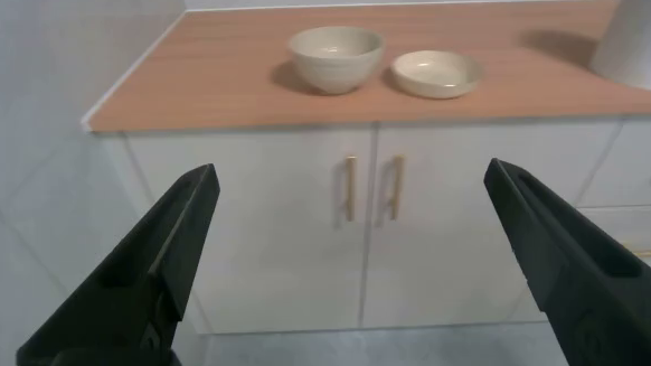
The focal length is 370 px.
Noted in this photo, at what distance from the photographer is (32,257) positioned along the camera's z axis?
15.04 inches

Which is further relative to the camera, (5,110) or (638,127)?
(638,127)

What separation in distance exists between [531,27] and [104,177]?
0.889 metres

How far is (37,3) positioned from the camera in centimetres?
38.5

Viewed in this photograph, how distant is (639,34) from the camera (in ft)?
1.729

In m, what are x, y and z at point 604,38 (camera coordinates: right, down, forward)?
(0.460, -0.238, 0.593)

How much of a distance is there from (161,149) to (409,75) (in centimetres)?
40.3

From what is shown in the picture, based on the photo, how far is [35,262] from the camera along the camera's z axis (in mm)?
385

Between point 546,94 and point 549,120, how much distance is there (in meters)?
0.048

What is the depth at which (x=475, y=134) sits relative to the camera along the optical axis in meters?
0.537

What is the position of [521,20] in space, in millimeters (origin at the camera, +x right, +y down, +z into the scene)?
(447, -370, 825)

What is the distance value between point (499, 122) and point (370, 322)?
2.071 feet

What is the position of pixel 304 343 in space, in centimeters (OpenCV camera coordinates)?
(-6.0, 45.5, 101.8)

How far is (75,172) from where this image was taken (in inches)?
17.52

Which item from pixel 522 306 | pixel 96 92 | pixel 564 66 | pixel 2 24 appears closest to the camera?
pixel 2 24

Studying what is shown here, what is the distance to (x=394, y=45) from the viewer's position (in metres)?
0.716

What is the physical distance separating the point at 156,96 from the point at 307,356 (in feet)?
2.579

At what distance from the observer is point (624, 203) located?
0.664 m

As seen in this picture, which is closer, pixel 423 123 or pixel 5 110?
pixel 5 110

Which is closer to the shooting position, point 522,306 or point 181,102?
point 181,102

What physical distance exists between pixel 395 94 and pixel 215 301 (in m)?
0.631

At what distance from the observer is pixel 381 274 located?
31.51 inches

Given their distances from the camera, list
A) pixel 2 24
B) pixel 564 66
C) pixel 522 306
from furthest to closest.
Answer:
pixel 522 306
pixel 564 66
pixel 2 24
